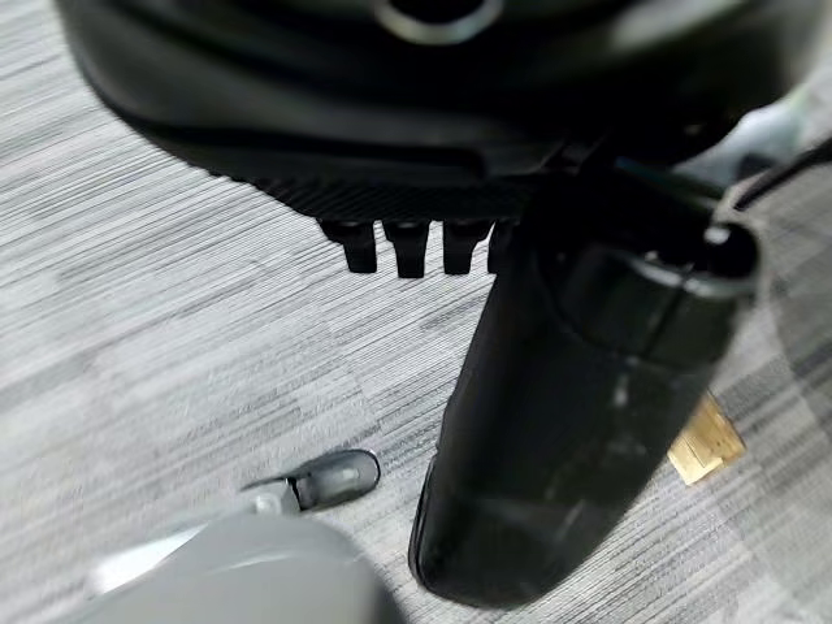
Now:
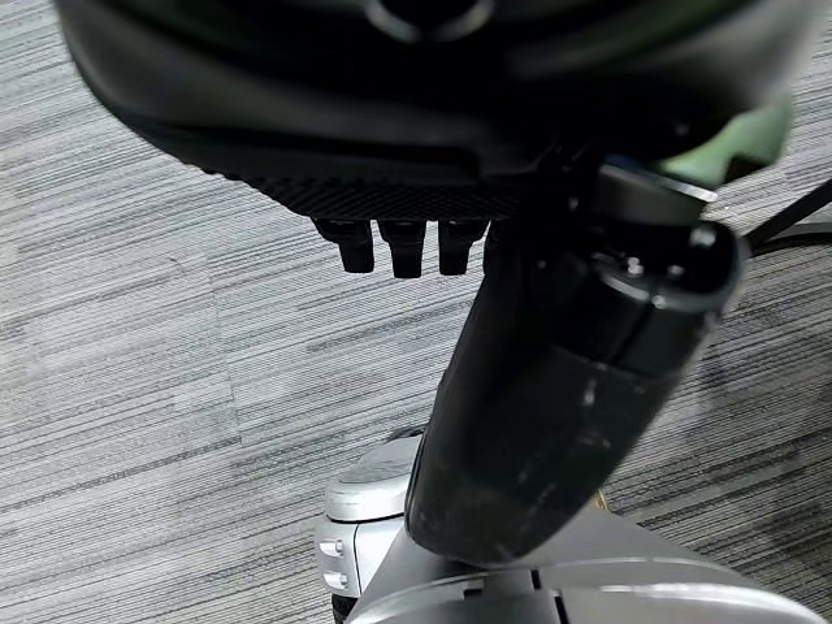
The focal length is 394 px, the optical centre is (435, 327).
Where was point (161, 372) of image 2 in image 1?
[275, 378]
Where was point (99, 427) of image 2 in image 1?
[222, 448]
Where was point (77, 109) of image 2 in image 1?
[81, 113]
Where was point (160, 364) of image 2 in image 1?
[272, 371]
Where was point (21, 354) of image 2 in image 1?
[101, 389]
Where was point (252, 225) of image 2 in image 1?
hidden
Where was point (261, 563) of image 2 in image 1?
hidden
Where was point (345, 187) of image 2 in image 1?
on the gripper
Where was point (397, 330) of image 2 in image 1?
hidden
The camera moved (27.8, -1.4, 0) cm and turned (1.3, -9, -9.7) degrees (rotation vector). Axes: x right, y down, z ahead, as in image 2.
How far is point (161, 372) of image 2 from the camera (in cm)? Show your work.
Match in image 1: (275, 378)
Lens distortion: small
Without the rotation = (275, 378) rotated by (-1.3, 9, 9.7) degrees = (336, 363)
Shift in x = 336 - 161 = 175 px
Pixels from centre = 336 - 435 = -99 px
Depth = (focal length * move right - pixels from centre * move ahead) / shift = (394 * 27.8 - (-99) * 0) / 175 = (10953.2 - 0) / 175 = 10953.2 / 175 = 62.6 cm
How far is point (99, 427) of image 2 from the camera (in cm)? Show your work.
Match in image 1: (222, 448)
Lens distortion: small
Without the rotation = (222, 448) rotated by (-1.3, 9, 9.7) degrees = (279, 419)
Shift in x = 279 - 99 = 180 px
Pixels from centre = 279 - 435 = -156 px
Depth = (focal length * move right - pixels from centre * move ahead) / shift = (394 * 27.8 - (-156) * 0) / 180 = (10953.2 - 0) / 180 = 10953.2 / 180 = 60.9 cm
